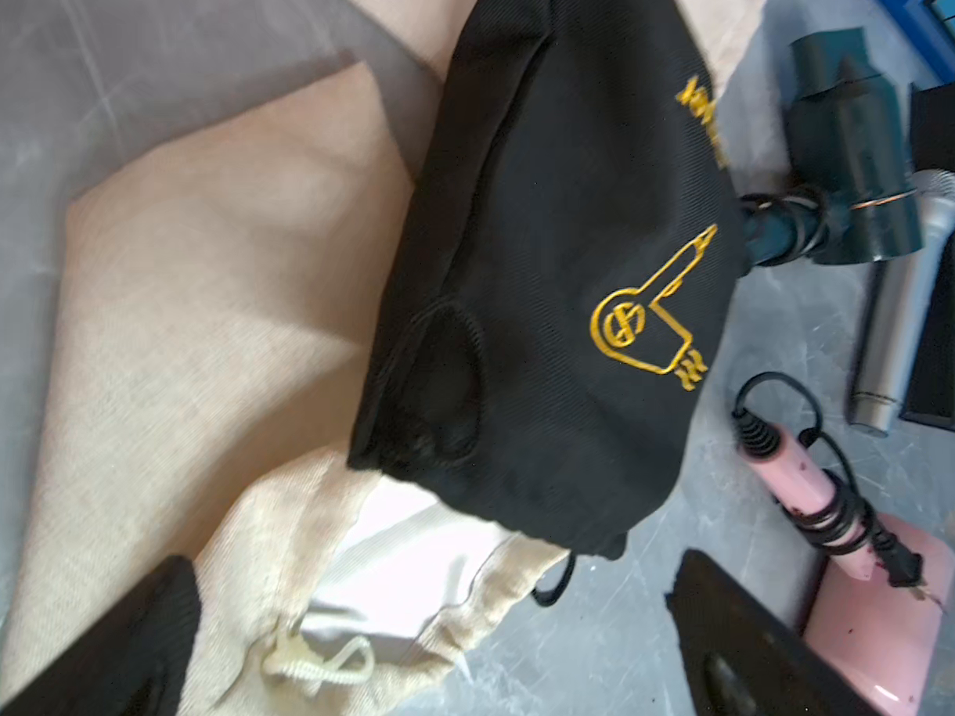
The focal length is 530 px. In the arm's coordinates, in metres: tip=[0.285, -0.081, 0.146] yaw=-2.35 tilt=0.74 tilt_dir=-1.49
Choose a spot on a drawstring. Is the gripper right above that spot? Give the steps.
Drawstring: pixel (290, 661)
Going straight down, the gripper lands at: (290, 460)
Error right in the image ~ 0.004 m
Error up in the image ~ -0.068 m
Image right, in the arm's axes = (cos(yaw), sin(yaw)) = (cos(-2.35), sin(-2.35)) = (-0.703, -0.711)
Image up, in the arm's axes = (-sin(yaw), cos(yaw)) = (0.711, -0.703)
Move = error right * image right + error up * image up = 0.004 * (-0.703, -0.711) + (-0.068) * (0.711, -0.703) = (-0.051, 0.045) m
New position = tip + move = (0.285, -0.081) + (-0.051, 0.045) = (0.234, -0.036) m
Distance to move = sqrt((-0.051)**2 + 0.045**2) = 0.068 m
Lined up (within 0.02 m)? 0.068 >= 0.02, so no
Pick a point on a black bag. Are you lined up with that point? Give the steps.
Black bag: pixel (567, 267)
Going straight down, the gripper lands at: (290, 460)
Error right in the image ~ 0.096 m
Error up in the image ~ 0.064 m
Image right, in the arm's axes = (cos(yaw), sin(yaw)) = (cos(-2.35), sin(-2.35)) = (-0.703, -0.711)
Image up, in the arm's axes = (-sin(yaw), cos(yaw)) = (0.711, -0.703)
Move = error right * image right + error up * image up = 0.096 * (-0.703, -0.711) + 0.064 * (0.711, -0.703) = (-0.022, -0.113) m
New position = tip + move = (0.285, -0.081) + (-0.022, -0.113) = (0.263, -0.194) m
Distance to move = sqrt((-0.022)**2 + (-0.113)**2) = 0.115 m
Lined up (within 0.02 m)? 0.115 >= 0.02, so no
